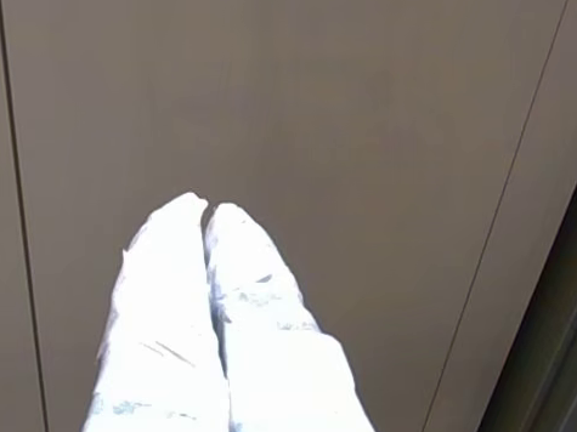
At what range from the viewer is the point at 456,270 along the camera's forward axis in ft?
2.751

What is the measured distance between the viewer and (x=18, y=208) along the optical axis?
732 millimetres

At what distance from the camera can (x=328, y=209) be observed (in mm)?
776

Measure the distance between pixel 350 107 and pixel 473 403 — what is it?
17.11 inches

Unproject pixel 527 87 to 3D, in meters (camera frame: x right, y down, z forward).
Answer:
(0.195, -0.105, 0.724)

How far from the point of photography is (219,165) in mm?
733

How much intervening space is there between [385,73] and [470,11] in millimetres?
78

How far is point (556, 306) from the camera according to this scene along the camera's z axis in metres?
0.859

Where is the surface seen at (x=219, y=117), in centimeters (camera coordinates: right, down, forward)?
(-6.3, -8.5, 70.2)

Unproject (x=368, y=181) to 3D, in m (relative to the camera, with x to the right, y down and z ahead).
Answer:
(0.070, -0.030, 0.762)

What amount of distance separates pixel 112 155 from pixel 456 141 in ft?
1.003

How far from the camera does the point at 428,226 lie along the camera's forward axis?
0.802 metres

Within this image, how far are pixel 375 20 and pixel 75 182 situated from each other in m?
0.296

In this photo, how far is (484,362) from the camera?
3.032 feet

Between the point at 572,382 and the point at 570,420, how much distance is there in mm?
47

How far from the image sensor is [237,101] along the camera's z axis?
2.279 ft

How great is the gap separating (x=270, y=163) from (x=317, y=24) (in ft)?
0.439

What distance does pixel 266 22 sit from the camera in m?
0.656
